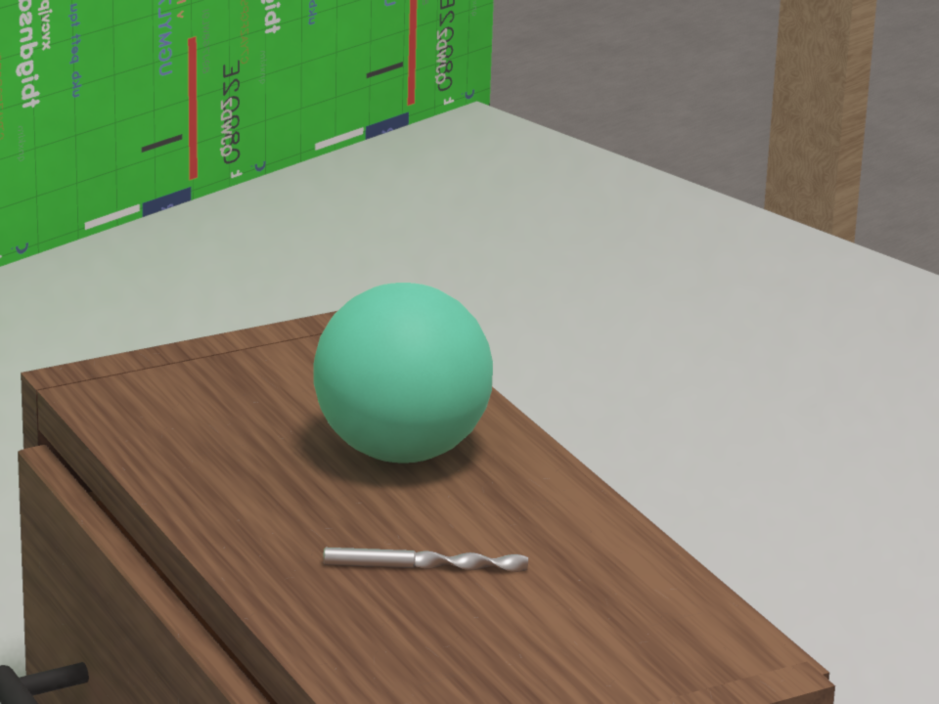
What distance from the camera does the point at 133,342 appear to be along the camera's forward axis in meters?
1.62

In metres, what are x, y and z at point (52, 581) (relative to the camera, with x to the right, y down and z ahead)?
(-0.160, 0.088, 1.182)

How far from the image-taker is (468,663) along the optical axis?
40.28 inches

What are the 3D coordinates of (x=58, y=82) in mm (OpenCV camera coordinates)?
(-224, -147, 1684)

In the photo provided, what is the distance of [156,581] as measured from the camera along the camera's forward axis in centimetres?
110.3

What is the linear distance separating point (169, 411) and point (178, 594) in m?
0.10

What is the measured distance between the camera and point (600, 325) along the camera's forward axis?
165.3cm

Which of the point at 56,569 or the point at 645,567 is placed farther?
the point at 56,569

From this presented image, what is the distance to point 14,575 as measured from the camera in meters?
1.39

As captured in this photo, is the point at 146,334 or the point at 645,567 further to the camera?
the point at 146,334

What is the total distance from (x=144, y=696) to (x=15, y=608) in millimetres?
271

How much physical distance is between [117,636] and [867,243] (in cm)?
238.7

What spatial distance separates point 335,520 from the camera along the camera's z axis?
1108mm

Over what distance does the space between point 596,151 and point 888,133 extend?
6.277ft

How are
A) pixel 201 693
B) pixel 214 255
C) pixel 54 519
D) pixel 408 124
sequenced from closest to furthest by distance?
pixel 201 693, pixel 54 519, pixel 214 255, pixel 408 124

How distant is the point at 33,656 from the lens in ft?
4.00

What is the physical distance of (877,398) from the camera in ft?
5.20
